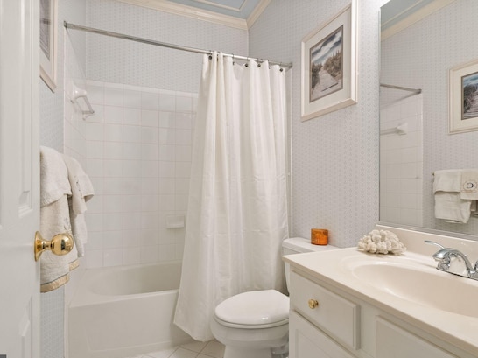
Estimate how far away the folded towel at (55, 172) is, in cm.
86.3
